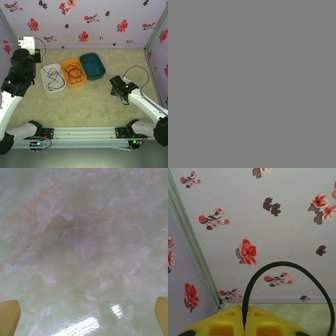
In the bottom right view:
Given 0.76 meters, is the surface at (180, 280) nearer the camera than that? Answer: Yes.
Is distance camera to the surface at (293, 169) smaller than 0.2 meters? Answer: No.
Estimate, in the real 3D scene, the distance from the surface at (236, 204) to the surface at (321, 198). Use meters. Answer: Roughly 0.262 meters.
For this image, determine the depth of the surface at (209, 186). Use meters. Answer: Roughly 0.510 meters from the viewpoint.
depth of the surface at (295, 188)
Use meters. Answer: About 0.479 meters.
